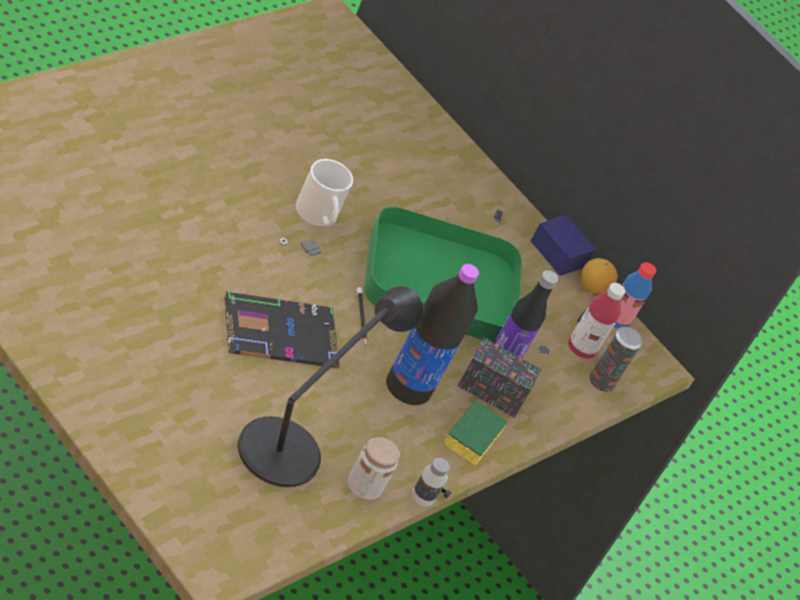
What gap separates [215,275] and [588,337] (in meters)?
0.711

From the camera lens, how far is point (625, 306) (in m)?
4.067

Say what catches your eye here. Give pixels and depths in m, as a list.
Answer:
- mug (324, 192): 3.957 m

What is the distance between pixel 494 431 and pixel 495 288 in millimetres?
392

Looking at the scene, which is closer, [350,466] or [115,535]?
[350,466]

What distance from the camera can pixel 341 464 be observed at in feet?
11.926

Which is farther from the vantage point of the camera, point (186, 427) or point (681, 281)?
point (681, 281)

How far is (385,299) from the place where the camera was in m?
3.571

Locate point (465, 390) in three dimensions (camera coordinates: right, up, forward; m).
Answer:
(0.119, -0.164, 3.853)

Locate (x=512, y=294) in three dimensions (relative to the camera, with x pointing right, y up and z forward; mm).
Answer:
(215, 11, 4063)

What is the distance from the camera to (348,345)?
3.507 meters

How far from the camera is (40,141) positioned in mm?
3916

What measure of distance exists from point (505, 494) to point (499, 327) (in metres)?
0.913

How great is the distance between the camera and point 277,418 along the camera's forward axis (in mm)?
3632

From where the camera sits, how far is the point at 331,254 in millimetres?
3977

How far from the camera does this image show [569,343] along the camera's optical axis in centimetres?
402.6

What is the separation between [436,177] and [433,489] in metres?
0.844

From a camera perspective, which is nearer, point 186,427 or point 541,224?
point 186,427
